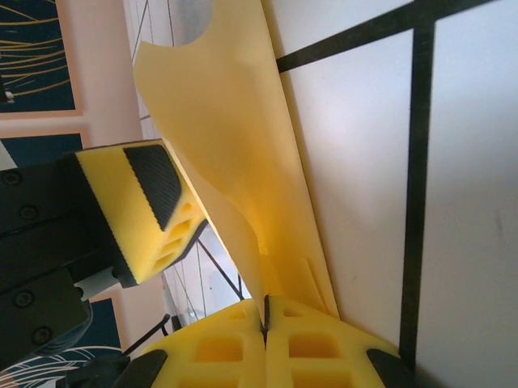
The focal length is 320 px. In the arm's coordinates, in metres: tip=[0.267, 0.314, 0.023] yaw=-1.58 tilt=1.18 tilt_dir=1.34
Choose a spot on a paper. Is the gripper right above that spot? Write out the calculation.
Paper: at (235, 145)
Spot straight below the gripper: (304, 304)
Gap right in the picture ≈ -0.018 m
Gap up in the picture ≈ 0.047 m
Picture right, in the arm's axes = (cos(yaw), sin(yaw)) = (cos(-1.58), sin(-1.58)) = (-0.009, -1.000)
Picture up, in the arm's axes = (-sin(yaw), cos(yaw)) = (1.000, -0.009)
Move = gap right · picture right + gap up · picture up = -0.018 · (-0.009, -1.000) + 0.047 · (1.000, -0.009) = (0.047, 0.018) m
Target = tip + move = (0.267, 0.314) + (0.047, 0.018) = (0.314, 0.332) m
Distance to move = √(0.047² + 0.018²) = 0.050 m
Lined up (within 0.02 m)? 0.050 ≥ 0.02, so no
